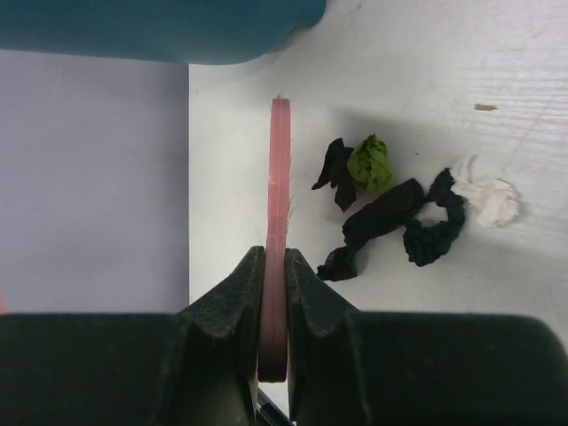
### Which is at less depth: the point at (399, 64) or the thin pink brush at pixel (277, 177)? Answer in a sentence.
From the camera's viewpoint, the closer of the point at (399, 64) and the thin pink brush at pixel (277, 177) is the thin pink brush at pixel (277, 177).

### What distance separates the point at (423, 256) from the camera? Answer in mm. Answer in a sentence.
The point at (423, 256) has a depth from the camera of 219 millimetres.

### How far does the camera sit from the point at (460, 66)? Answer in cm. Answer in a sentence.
The point at (460, 66) sits 20.9 centimetres from the camera.

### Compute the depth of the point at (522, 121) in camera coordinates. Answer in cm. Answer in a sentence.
From the viewpoint of this photo, the point at (522, 121) is 18.8 centimetres away.

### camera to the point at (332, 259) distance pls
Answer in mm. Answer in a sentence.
The point at (332, 259) has a depth from the camera of 291 millimetres.

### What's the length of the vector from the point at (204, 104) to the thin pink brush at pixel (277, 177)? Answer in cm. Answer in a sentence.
Between the point at (204, 104) and the thin pink brush at pixel (277, 177), the distance is 34.1 centimetres.

